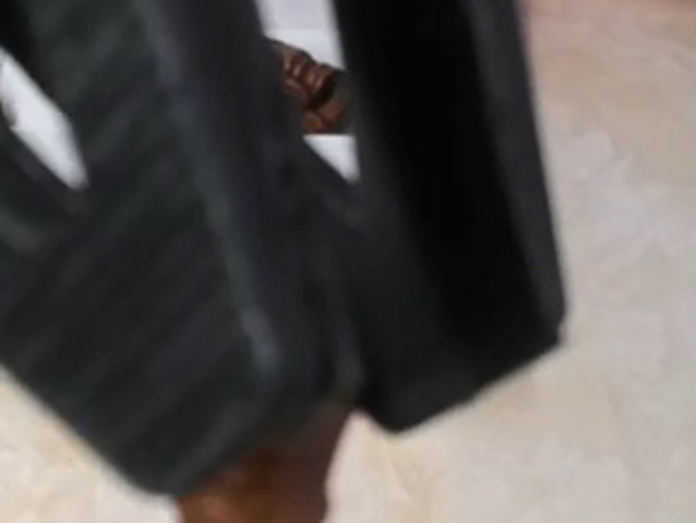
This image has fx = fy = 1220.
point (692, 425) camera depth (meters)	0.362
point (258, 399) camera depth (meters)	0.061
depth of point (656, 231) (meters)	0.402
